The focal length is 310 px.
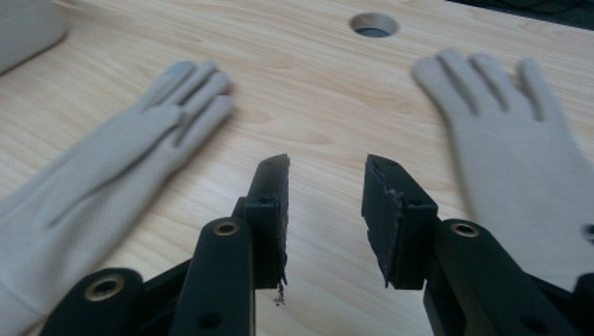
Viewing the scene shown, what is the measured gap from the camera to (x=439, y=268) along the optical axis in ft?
0.23

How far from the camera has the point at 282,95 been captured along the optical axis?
0.808 ft

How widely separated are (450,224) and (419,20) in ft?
1.00

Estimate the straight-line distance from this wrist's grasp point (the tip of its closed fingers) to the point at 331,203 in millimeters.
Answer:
78

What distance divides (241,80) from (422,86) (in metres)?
0.15

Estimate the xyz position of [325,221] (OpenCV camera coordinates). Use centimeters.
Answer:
(1.7, 3.2, 18.1)

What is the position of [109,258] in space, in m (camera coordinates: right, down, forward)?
(-0.104, 0.051, 0.169)

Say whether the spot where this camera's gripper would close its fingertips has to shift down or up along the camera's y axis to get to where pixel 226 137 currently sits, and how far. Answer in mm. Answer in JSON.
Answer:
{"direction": "up", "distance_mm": 28}

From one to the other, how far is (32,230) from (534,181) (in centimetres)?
29.8

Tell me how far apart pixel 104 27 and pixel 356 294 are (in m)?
0.35

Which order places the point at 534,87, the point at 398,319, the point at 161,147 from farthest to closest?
1. the point at 534,87
2. the point at 161,147
3. the point at 398,319

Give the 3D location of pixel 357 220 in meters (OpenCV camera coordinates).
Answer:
(0.036, 0.031, 0.181)

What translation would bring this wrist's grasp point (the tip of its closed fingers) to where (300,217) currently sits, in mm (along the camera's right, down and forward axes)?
(-6, 23, 70)

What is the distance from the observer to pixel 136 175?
18.8 centimetres

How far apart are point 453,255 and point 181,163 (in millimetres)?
171

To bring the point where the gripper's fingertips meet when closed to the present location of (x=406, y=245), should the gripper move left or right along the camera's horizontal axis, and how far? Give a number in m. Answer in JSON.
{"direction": "right", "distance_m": 0.019}

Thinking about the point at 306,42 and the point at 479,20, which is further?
the point at 479,20

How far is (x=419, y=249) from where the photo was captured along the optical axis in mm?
78

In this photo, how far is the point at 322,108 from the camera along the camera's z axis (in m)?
0.24

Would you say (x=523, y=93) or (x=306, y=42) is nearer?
(x=523, y=93)

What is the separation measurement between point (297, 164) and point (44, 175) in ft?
0.56

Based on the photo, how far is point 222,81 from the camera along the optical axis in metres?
0.24

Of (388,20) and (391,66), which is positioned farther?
(388,20)

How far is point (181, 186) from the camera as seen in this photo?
196mm

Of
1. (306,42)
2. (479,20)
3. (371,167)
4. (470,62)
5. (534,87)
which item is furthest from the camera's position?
(479,20)

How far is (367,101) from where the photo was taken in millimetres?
241

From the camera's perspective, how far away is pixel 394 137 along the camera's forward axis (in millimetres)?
218
